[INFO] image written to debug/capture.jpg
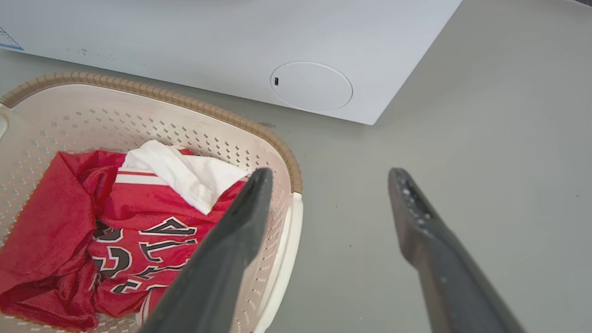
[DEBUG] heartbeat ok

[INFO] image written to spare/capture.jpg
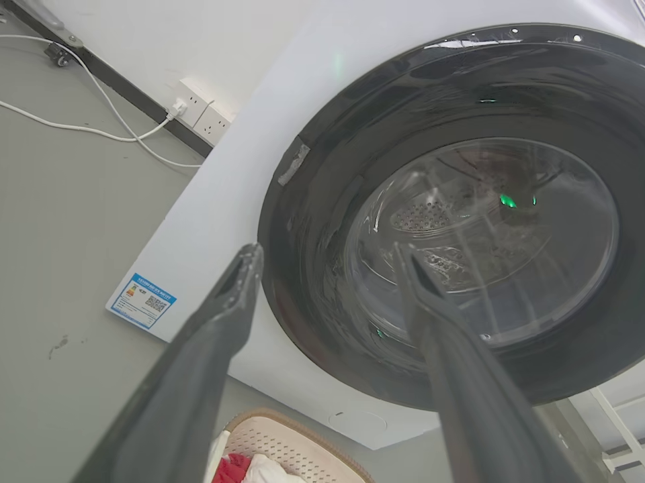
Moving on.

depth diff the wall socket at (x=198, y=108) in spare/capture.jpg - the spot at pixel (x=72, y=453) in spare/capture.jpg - 50.6 cm
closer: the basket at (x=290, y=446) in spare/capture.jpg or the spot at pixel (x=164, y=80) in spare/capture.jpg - the basket at (x=290, y=446) in spare/capture.jpg
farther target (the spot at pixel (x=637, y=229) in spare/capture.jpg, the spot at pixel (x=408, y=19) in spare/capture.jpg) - the spot at pixel (x=637, y=229) in spare/capture.jpg
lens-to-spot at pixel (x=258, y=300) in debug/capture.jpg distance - 26.0 cm
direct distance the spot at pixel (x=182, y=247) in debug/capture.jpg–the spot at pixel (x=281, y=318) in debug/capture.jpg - 14.3 cm
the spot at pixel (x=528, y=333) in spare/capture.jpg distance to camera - 42.7 cm
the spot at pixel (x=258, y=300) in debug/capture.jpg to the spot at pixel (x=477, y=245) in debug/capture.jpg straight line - 32.9 cm
